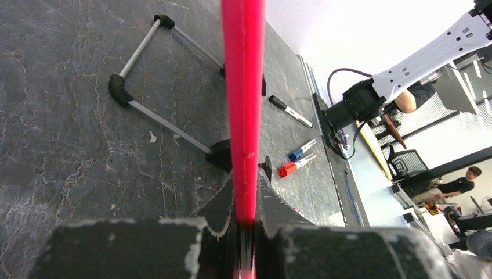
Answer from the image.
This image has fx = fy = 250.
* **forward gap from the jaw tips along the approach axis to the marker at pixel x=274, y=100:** 24.8 cm
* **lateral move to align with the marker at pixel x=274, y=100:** 4.4 cm to the right
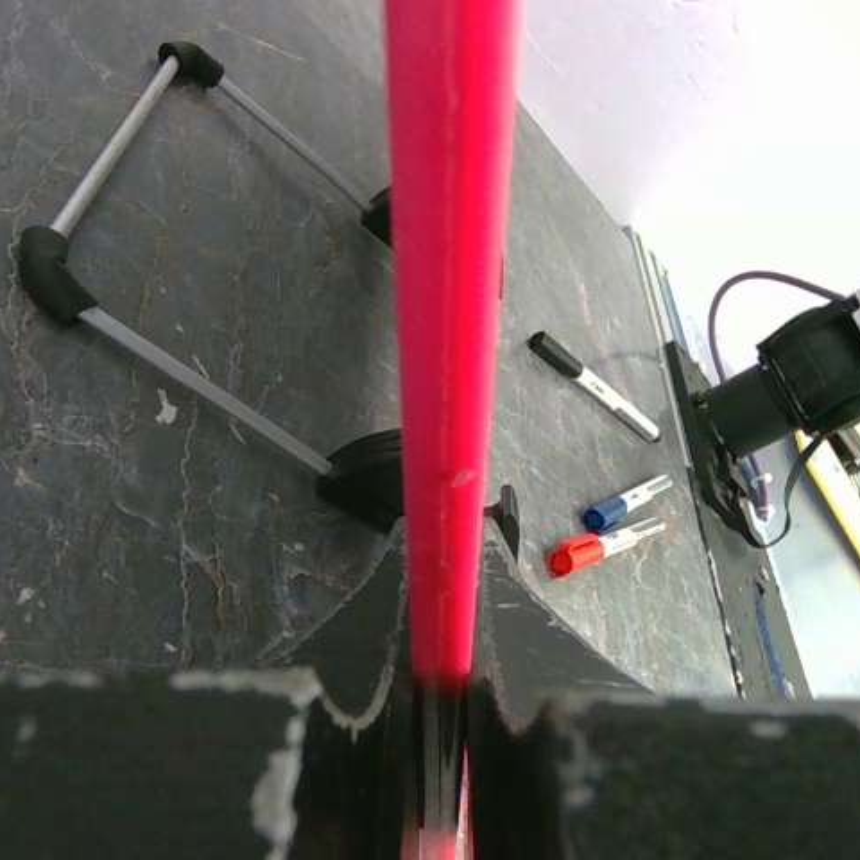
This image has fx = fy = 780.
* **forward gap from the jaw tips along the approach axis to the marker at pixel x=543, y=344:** 23.6 cm
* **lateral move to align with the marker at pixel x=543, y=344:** 5.4 cm to the right
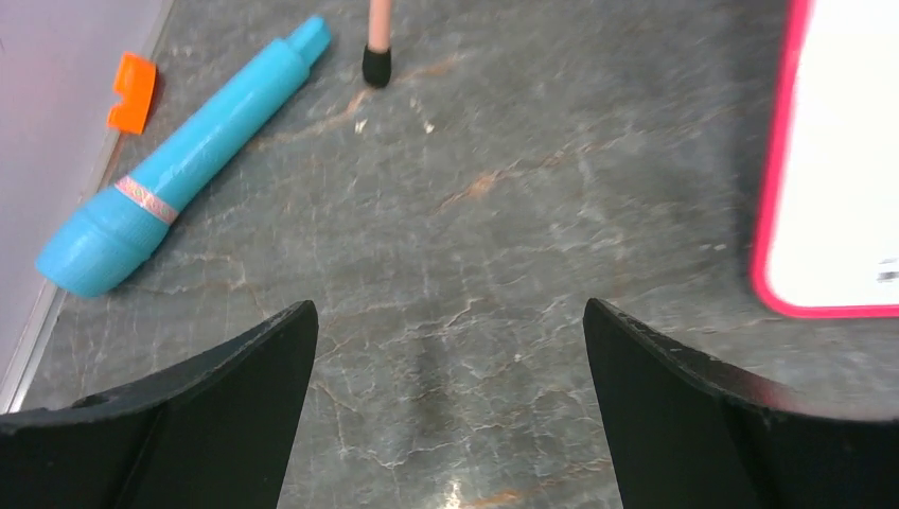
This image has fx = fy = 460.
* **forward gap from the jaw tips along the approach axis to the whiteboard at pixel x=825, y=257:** 4.1 cm
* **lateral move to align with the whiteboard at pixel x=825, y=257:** 15.9 cm to the right
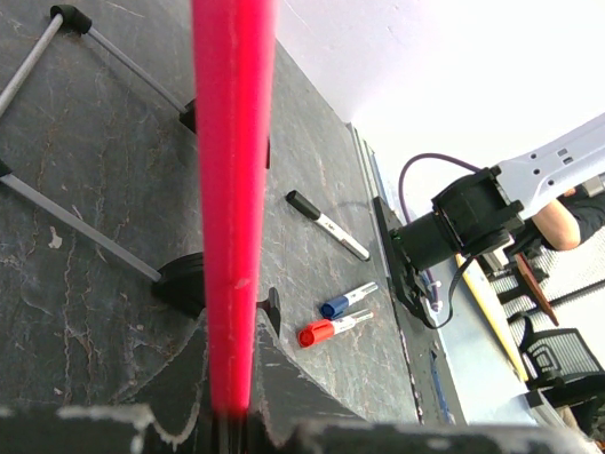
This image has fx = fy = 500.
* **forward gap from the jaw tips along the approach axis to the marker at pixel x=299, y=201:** 23.6 cm
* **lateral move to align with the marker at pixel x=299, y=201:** 5.7 cm to the right
